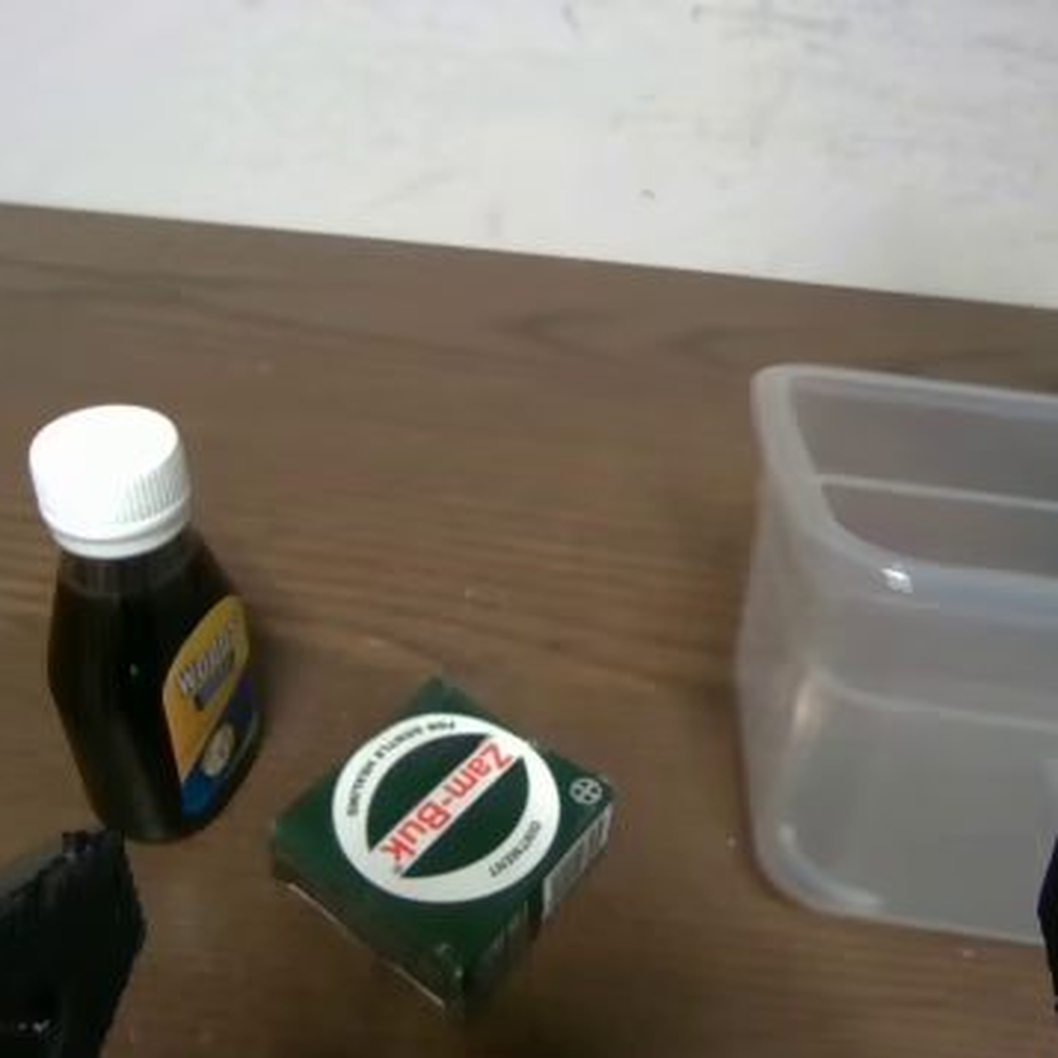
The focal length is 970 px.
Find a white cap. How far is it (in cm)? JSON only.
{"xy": [108, 454], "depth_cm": 20.1}
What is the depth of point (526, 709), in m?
0.301
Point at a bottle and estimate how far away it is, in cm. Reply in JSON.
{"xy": [149, 641], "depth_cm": 21.5}
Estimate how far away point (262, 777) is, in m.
0.272
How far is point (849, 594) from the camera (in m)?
0.207
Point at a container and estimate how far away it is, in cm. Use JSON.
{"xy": [1012, 668], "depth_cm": 19.6}
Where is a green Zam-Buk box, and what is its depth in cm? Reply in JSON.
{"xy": [437, 843], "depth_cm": 23.1}
